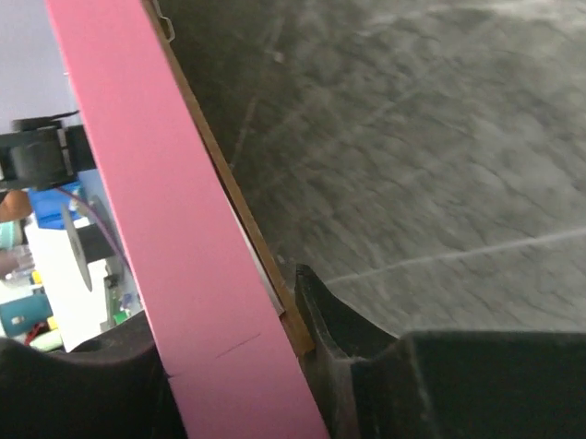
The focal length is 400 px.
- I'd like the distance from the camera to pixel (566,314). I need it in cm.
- It's 15.2 cm away.
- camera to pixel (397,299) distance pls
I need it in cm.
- 21.8 cm from the camera.
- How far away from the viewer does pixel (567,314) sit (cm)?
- Approximately 15.2 cm.
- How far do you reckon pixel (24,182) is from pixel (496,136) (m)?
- Straight line: 0.515 m.
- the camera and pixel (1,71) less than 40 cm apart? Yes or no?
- no
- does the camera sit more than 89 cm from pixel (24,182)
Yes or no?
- no
